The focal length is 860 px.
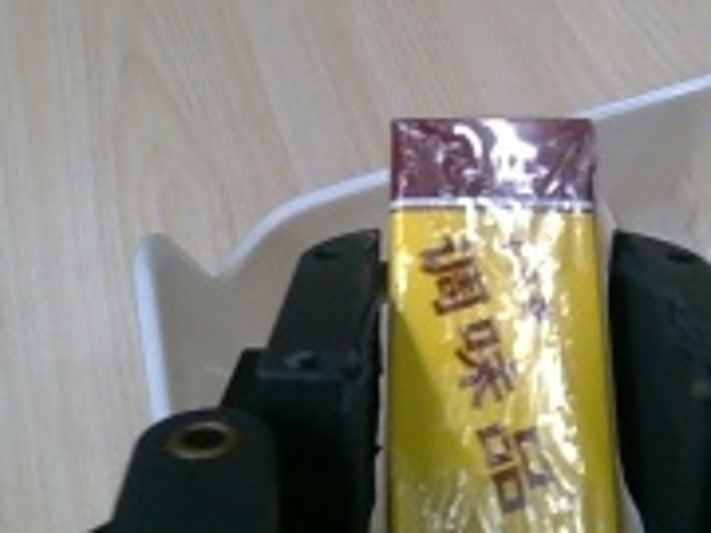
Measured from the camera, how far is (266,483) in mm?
63

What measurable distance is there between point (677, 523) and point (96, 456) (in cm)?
17.7

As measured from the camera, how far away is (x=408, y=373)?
86 millimetres

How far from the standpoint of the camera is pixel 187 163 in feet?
0.833

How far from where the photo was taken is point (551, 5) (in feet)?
0.839

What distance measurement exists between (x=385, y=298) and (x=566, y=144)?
0.085 ft

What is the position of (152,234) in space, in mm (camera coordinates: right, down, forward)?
(-56, -9, 244)

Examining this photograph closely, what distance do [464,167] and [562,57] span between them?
171 mm

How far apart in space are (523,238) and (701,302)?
1.9cm

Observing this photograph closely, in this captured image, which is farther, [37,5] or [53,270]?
[37,5]

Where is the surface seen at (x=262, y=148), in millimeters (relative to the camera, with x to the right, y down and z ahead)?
(-27, -35, 252)

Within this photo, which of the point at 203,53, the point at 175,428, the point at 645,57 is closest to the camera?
the point at 175,428

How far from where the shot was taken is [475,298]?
0.088 meters

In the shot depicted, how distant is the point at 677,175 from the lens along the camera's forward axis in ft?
0.689

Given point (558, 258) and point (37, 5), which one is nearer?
point (558, 258)

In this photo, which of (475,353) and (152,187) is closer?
(475,353)

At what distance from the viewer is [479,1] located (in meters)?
0.261

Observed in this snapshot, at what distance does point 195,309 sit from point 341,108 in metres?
0.079

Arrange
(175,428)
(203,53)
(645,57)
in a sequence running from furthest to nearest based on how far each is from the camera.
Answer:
(203,53), (645,57), (175,428)

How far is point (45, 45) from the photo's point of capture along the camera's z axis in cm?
28.0

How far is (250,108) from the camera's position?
0.258 meters

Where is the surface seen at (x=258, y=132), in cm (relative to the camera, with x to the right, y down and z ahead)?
(-2.8, -4.0, 25.4)
